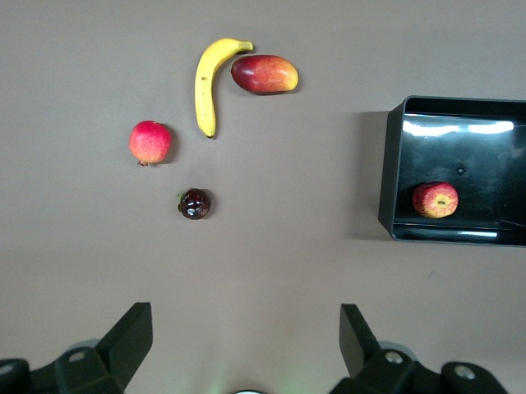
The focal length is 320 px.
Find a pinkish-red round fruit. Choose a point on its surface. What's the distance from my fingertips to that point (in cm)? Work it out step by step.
Where the fingertips would meet: at (245, 320), depth ≈ 16.4 cm
Pinkish-red round fruit: at (150, 139), depth ≈ 57.3 cm
Forward = object depth - fingertip depth = 57.3 - 16.4 = 40.9 cm
Right of the fingertips ≈ -19.7 cm
Down from the fingertips ≈ -17.3 cm
Distance = √(forward² + right² + down²) = √(40.9² + (-19.7)² + (-17.3)²) = 48.6 cm
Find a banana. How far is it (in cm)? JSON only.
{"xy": [219, 51], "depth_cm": 57.6}
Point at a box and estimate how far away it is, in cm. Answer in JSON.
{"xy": [466, 143], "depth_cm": 60.9}
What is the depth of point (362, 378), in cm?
8.9
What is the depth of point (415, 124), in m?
0.609
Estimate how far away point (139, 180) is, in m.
0.651
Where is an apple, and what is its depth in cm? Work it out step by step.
Position in the image: (436, 199)
Opposite edges: (435, 181), (435, 217)
Size in pixels = 217 - 181 = 36 px
Physical size ≈ 6.5 cm
Depth = focal length × physical size / size in pixels = 320 × 6.5 / 36 = 57.8 cm
